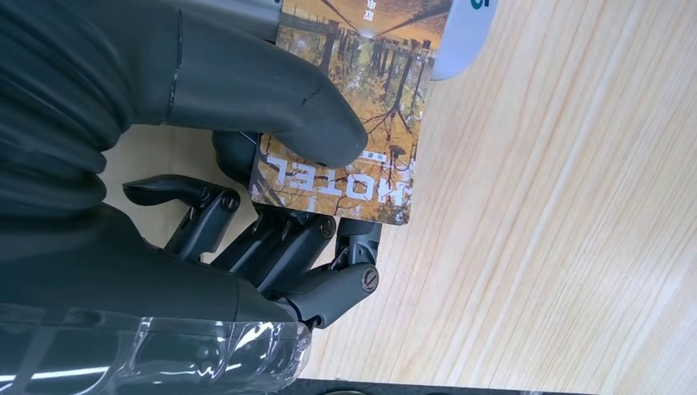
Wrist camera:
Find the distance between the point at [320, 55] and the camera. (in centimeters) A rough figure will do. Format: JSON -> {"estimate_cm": 12}
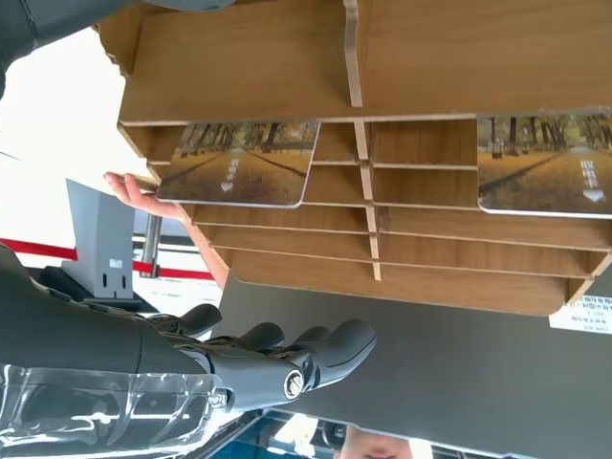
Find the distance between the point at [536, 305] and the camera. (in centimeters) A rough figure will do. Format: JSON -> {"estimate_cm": 23}
